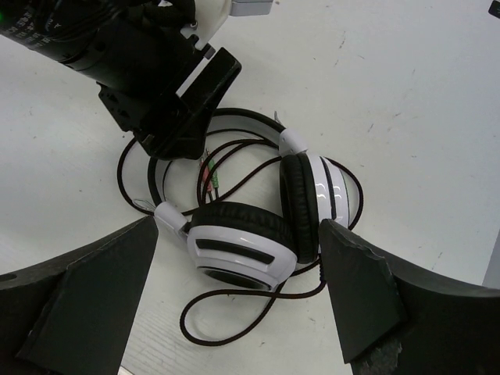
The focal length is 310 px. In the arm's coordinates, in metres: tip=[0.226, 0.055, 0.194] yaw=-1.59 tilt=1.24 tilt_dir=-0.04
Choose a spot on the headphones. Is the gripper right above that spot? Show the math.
Headphones: at (251, 248)
Where the gripper would land: (232, 256)
Error right in the picture ≈ 0.013 m
Error up in the picture ≈ 0.005 m
Picture right, in the arm's axes = (cos(yaw), sin(yaw)) = (cos(-1.59), sin(-1.59)) = (-0.019, -1.000)
Picture up, in the arm's axes = (-sin(yaw), cos(yaw)) = (1.000, -0.019)
Move = error right × picture right + error up × picture up = 0.013 × (-0.019, -1.000) + 0.005 × (1.000, -0.019) = (0.005, -0.013) m
Target = tip + move = (0.226, 0.055) + (0.005, -0.013) = (0.231, 0.042) m
Length of the move = √(0.005² + (-0.013)²) = 0.014 m
Lined up (within 0.02 m)? 0.014 < 0.02, so yes
